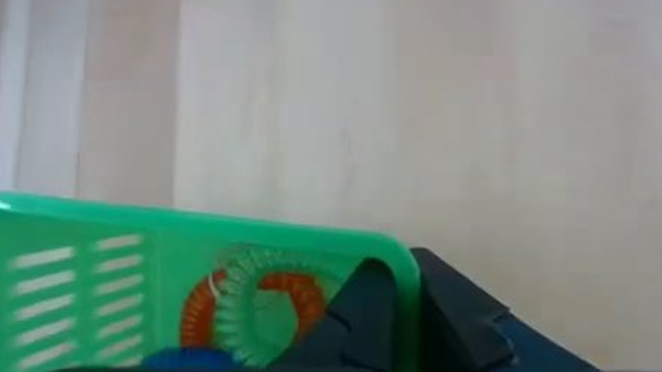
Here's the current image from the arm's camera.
Of the two, the point at [484, 53] and the point at [433, 297], the farther is the point at [484, 53].
The estimated depth of the point at [302, 160] from the camera is 0.191 m.
The point at [539, 8] and the point at [302, 160] are 0.107 m apart.
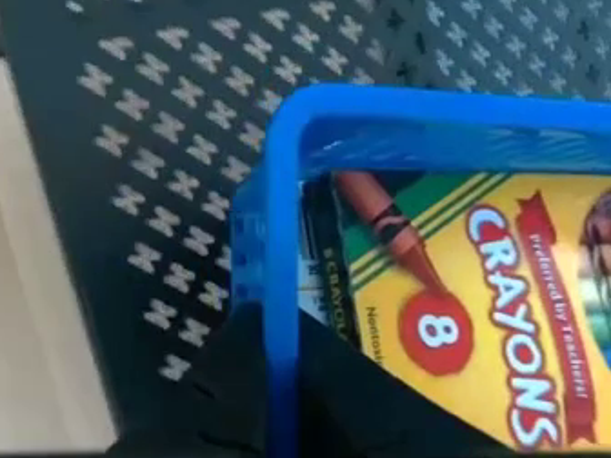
Of the two, the point at [350, 20] and the point at [126, 217], the farther is the point at [350, 20].
The estimated depth of the point at [440, 344] from the camera is 0.138 m.
The point at [350, 20] and the point at [126, 217] are 0.091 m apart.
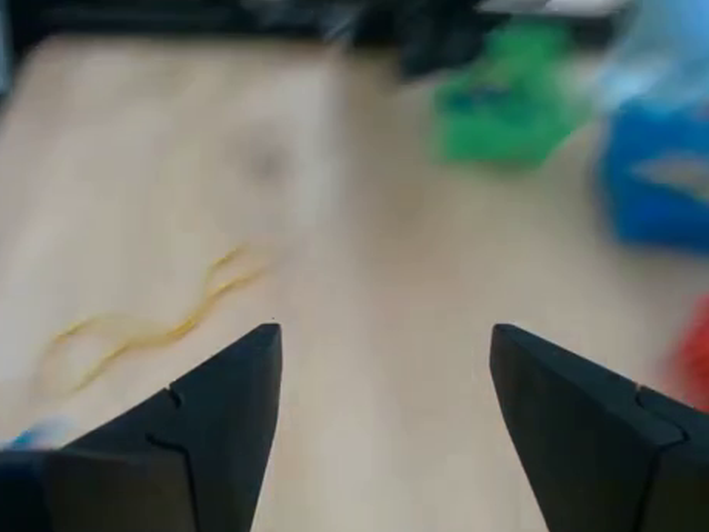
Of the two, the point at [208, 301] and the point at [352, 26], the farther is the point at [352, 26].
The estimated depth of the point at [526, 138] from the camera is 0.404 m.
The point at [526, 138] and the point at [208, 301] are 0.276 m apart.
